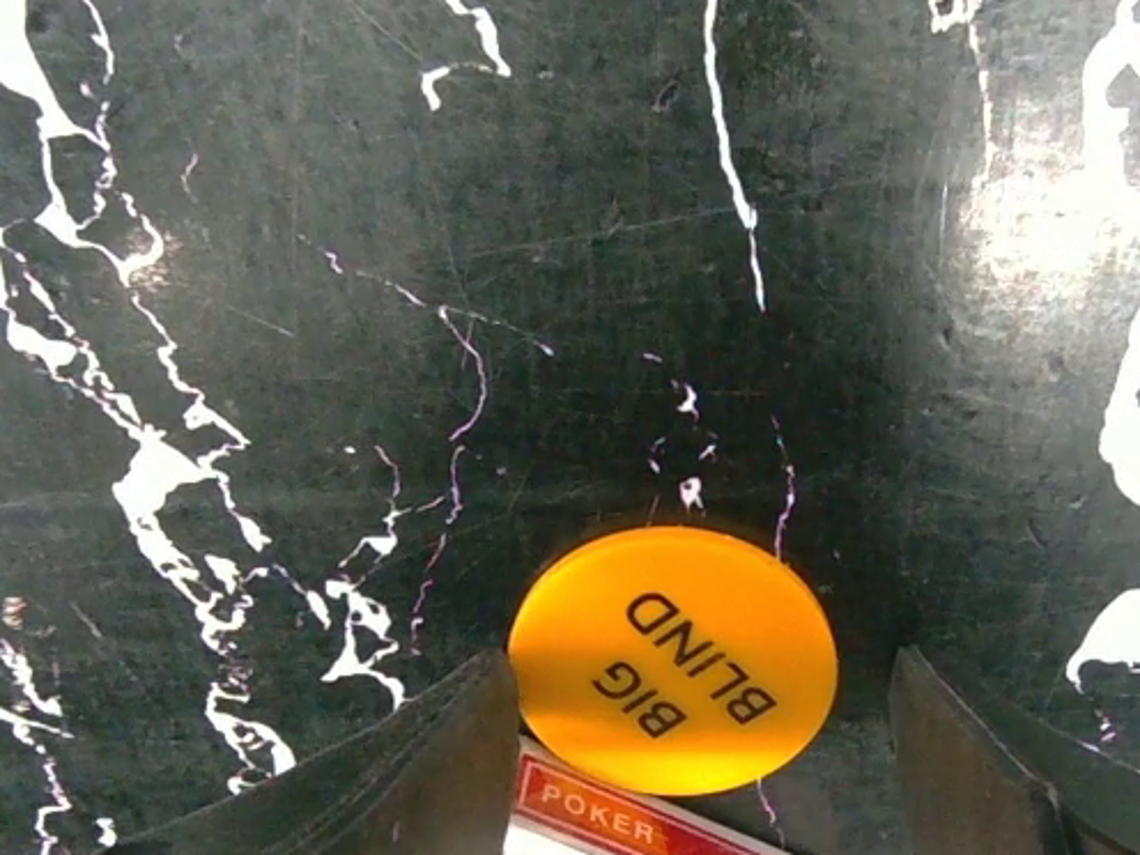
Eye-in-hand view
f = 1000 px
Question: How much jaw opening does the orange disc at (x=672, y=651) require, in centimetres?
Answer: That'd be about 5 centimetres.

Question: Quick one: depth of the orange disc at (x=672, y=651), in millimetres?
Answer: It's about 145 millimetres away.

